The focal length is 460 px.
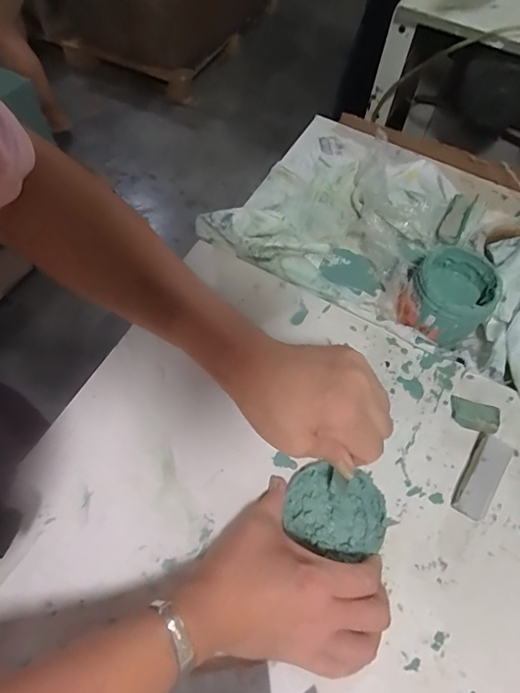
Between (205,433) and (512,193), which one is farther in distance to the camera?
(512,193)

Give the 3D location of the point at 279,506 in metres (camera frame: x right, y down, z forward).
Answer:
(0.016, 0.128, 0.367)

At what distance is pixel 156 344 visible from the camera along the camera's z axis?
17.51 inches

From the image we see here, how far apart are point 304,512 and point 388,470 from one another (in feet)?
0.293

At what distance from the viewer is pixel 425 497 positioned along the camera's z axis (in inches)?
15.74

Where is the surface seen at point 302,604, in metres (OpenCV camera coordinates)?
(0.028, 0.172, 0.306)

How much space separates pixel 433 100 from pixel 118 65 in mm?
1617

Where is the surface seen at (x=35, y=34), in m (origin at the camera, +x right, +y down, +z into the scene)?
(-1.069, -1.488, 2.194)

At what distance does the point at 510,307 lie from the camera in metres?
0.471

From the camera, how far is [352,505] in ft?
1.250

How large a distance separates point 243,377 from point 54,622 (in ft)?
0.767

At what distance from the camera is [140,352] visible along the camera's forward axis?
440 mm

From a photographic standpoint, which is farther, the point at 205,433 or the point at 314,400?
the point at 205,433

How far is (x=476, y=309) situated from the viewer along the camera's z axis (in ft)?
1.429

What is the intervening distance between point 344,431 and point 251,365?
72 millimetres

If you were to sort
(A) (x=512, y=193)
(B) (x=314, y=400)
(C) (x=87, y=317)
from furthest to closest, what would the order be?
1. (C) (x=87, y=317)
2. (A) (x=512, y=193)
3. (B) (x=314, y=400)

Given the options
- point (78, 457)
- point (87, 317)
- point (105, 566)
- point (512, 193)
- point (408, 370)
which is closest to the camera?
point (105, 566)

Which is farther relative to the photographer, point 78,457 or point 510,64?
point 510,64

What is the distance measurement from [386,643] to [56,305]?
4.479ft

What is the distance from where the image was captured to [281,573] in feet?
1.034

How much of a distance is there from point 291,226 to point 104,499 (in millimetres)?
336

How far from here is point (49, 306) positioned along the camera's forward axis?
4.733 feet

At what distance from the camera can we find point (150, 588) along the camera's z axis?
35.4cm
